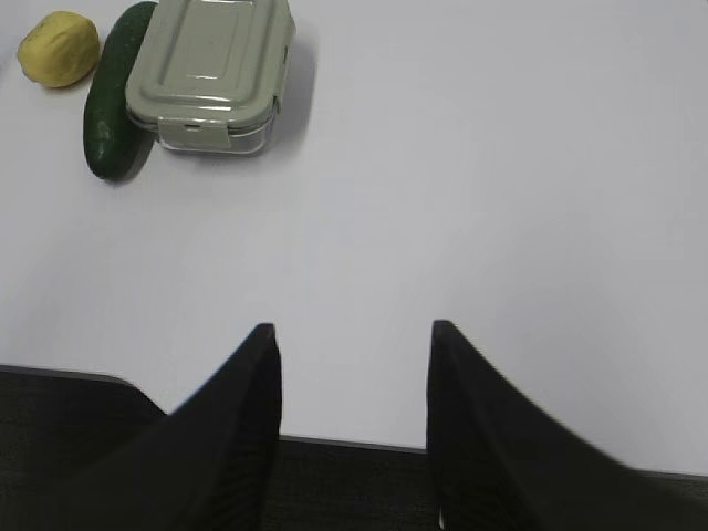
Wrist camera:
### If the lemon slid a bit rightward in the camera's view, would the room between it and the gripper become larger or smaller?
smaller

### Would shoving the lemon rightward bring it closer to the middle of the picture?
yes

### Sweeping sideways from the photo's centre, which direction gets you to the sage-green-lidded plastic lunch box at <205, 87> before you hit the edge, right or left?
left

